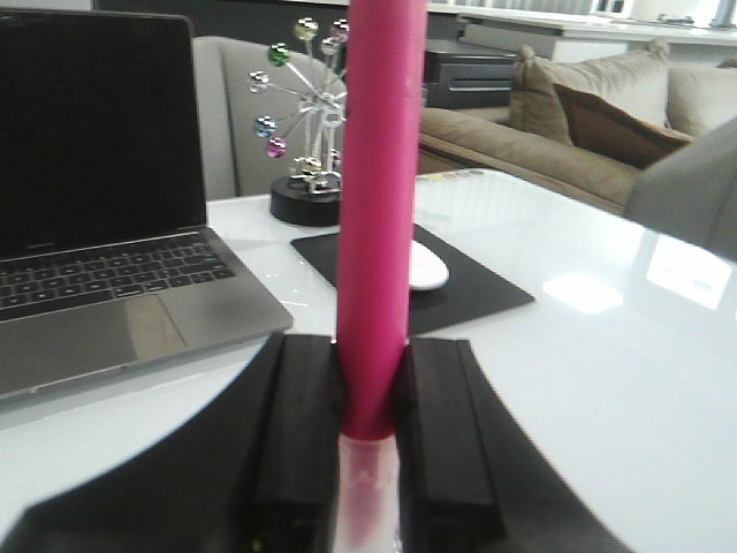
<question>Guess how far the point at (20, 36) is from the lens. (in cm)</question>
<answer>~46.6 centimeters</answer>
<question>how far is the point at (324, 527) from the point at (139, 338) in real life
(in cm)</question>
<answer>~36.6 centimeters</answer>
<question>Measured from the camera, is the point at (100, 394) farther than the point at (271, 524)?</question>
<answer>yes</answer>
